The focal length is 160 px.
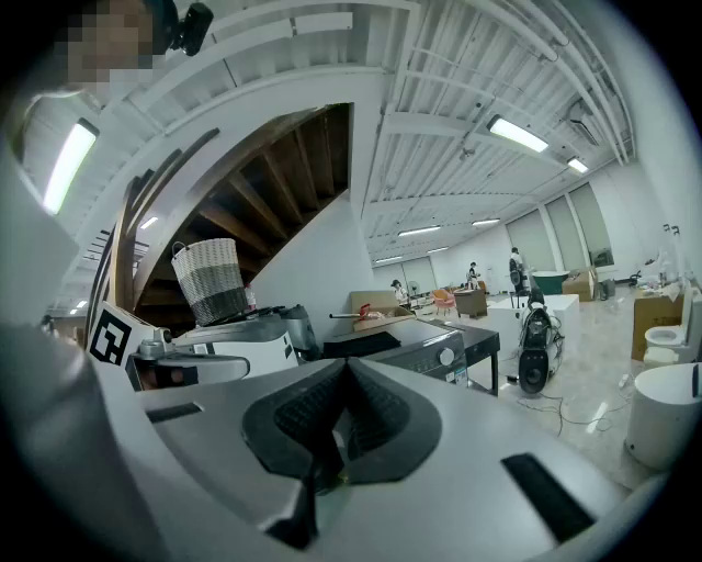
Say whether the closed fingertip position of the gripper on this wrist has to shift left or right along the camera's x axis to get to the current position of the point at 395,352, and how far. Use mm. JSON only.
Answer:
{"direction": "right", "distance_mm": 165}

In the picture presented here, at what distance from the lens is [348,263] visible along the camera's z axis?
6.970 ft

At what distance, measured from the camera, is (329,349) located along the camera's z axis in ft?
2.434

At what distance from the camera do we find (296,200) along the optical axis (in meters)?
1.720

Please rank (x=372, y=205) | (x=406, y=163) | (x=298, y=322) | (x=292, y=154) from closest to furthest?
(x=292, y=154) → (x=298, y=322) → (x=406, y=163) → (x=372, y=205)

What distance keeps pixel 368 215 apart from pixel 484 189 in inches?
106.19

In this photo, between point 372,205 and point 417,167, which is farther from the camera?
point 372,205

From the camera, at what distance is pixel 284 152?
1.043 m

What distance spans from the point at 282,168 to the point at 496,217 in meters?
6.045

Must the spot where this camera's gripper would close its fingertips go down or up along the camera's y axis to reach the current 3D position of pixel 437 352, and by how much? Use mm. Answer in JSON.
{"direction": "down", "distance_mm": 234}

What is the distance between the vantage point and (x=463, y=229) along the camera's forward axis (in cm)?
503.4

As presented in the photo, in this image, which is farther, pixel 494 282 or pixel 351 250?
pixel 494 282

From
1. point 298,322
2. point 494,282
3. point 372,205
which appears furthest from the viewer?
point 494,282

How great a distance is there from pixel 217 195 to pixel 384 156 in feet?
6.021

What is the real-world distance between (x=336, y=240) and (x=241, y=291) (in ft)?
4.711

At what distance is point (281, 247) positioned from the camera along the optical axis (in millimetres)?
1955

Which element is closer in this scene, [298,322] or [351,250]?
[298,322]

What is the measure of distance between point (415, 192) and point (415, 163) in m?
0.847

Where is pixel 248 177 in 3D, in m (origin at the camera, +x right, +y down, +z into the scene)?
(-0.786, -0.761, 1.016)

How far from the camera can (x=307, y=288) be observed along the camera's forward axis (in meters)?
1.986

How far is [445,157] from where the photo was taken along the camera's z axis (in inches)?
72.98

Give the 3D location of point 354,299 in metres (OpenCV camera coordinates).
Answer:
(0.025, 0.250, 1.971)

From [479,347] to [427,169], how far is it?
2427mm

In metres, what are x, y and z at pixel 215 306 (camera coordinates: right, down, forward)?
(-0.721, 0.150, 0.720)

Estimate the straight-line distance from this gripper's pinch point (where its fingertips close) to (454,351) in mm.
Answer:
669

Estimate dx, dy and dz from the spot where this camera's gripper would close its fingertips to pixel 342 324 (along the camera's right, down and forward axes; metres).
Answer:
(-0.117, 0.518, 1.902)

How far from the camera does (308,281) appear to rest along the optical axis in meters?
1.997
